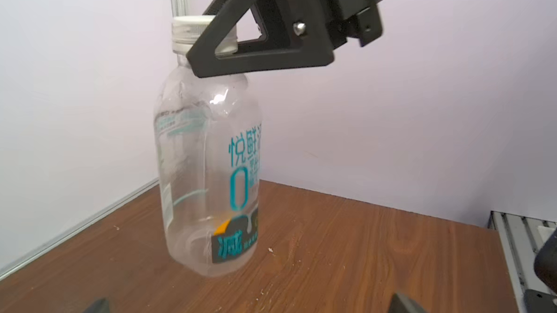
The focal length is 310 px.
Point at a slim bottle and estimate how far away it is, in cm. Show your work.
Pixel: (207, 122)
Opposite edges: (157, 146), (260, 146)
Apparent span = 260 - 157 = 103 px
Real span ~ 7.0 cm
Depth = focal length * real span / apparent span = 310 * 7.0 / 103 = 21.1 cm
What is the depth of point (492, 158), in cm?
55.2
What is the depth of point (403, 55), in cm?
56.9
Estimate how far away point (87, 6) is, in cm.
59.3
